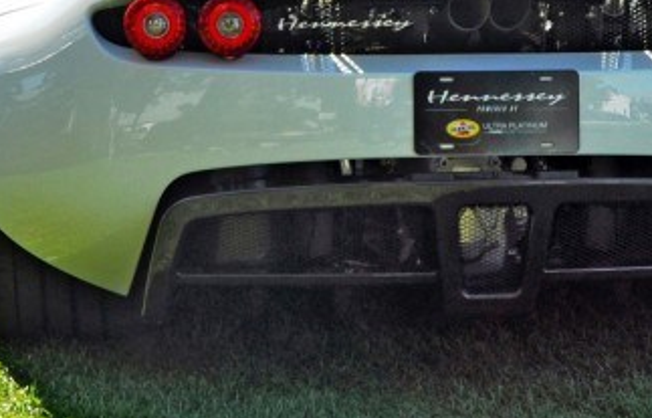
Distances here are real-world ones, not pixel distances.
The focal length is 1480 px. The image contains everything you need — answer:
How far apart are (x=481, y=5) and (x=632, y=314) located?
38.9 inches

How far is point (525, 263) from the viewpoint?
2.68 m

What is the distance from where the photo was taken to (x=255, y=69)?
8.61 ft

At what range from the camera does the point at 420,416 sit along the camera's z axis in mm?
2746

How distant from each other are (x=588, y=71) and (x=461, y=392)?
69 centimetres

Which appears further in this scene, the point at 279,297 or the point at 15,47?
the point at 279,297

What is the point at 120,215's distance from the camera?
9.04ft

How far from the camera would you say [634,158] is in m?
2.68

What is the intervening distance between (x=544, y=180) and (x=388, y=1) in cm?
44

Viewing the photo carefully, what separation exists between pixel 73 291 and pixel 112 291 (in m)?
0.20

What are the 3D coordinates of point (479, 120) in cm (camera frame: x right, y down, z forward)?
(27, -16, 261)

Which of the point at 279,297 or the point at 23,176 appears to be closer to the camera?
the point at 23,176

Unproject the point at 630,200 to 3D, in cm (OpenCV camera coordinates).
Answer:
(55, -1, 264)

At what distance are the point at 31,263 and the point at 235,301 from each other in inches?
25.1

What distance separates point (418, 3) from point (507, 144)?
33 centimetres

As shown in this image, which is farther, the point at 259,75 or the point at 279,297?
the point at 279,297

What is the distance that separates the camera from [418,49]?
2.72m

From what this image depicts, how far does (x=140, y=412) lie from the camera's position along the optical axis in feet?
9.20

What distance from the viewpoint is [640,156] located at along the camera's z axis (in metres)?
2.64

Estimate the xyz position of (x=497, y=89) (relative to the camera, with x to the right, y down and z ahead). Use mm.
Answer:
(303, -210, 2598)

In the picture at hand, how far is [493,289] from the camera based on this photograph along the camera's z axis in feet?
9.01
